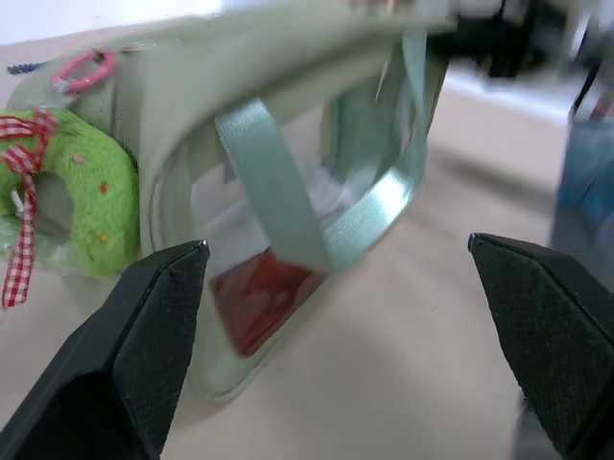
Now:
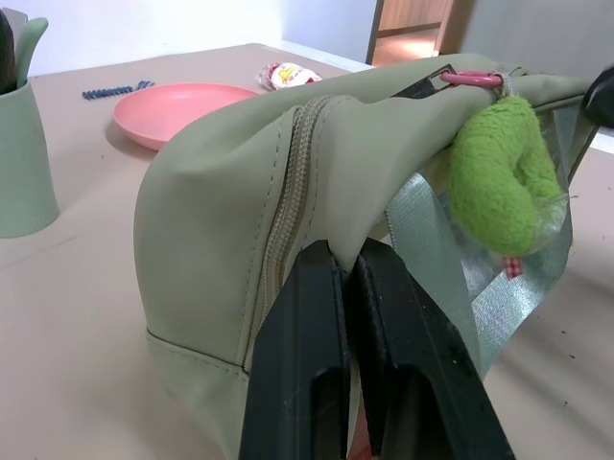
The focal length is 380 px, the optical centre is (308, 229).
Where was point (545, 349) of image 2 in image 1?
[425, 265]
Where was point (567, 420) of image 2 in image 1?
[432, 315]
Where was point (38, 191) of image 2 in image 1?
out of view
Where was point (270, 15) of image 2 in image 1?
out of view
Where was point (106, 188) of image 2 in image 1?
hidden
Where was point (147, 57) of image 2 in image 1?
[78, 31]
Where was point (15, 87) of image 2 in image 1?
out of view
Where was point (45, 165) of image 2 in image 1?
out of view
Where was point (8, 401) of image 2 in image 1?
out of view
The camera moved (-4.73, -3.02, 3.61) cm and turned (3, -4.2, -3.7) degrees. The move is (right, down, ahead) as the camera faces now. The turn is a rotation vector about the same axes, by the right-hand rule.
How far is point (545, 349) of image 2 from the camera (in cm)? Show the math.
In image 1: (425, 265)
Lens distortion: small
With the camera's turn undone = (425, 265) rotated by (-3, 4.2, 3.7) degrees = (454, 295)
Parallax in x = 454 - 545 = -91 px
Pixels from centre = 454 - 308 = 146 px
Depth = (focal length · move right - pixels from centre · move ahead) / parallax = (380 · (-4.73) - 146 · 3.61) / (-91) = (-1797.4 - 527.06) / (-91) = -2324.46 / (-91) = 25.5 cm
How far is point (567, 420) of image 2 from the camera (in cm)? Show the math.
In image 1: (432, 315)
Lens distortion: small
With the camera's turn undone = (432, 315) rotated by (-3, 4.2, 3.7) degrees = (459, 348)
Parallax in x = 459 - 567 = -108 px
Pixels from centre = 459 - 308 = 151 px
Depth = (focal length · move right - pixels from centre · move ahead) / parallax = (380 · (-4.73) - 151 · 3.61) / (-108) = (-1797.4 - 545.11) / (-108) = -2342.51 / (-108) = 21.7 cm
